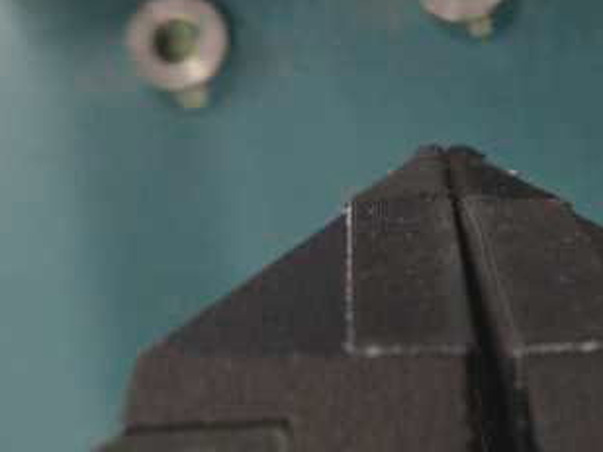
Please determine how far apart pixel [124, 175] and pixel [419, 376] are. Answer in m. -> They're about 0.227 m apart.
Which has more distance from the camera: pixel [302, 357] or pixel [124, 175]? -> Pixel [124, 175] is more distant.
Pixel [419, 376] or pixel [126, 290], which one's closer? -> I'd say pixel [419, 376].
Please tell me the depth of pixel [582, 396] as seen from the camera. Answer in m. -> I'd say 0.086 m.
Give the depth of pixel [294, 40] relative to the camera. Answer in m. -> Approximately 0.309 m.
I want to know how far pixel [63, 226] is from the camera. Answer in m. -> I'd estimate 0.310 m.
